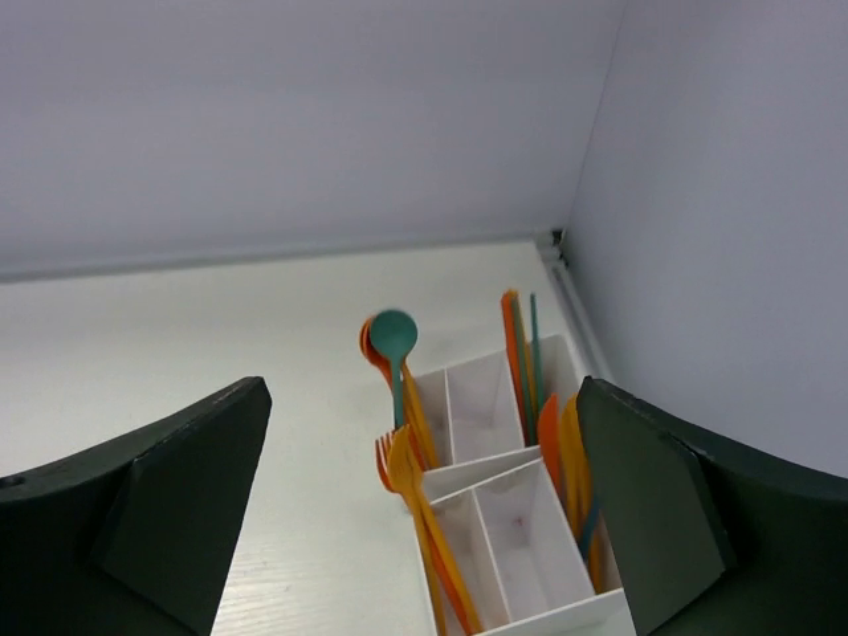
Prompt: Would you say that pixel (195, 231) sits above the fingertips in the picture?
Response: Yes.

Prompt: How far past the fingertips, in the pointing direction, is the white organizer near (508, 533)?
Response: 7.0 cm.

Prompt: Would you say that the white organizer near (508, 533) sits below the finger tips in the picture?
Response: Yes.

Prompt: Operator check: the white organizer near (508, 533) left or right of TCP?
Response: Right.

